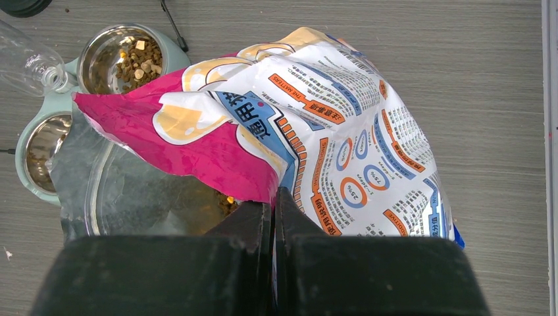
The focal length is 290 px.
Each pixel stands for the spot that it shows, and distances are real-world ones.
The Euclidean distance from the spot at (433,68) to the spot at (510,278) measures 31.4 centimeters.
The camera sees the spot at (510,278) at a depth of 38.2 centimeters.
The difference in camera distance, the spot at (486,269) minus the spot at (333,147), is 21.2 centimeters.
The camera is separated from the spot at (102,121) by 14.1 centimeters.
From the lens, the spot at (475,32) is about 43.1 centimeters away.
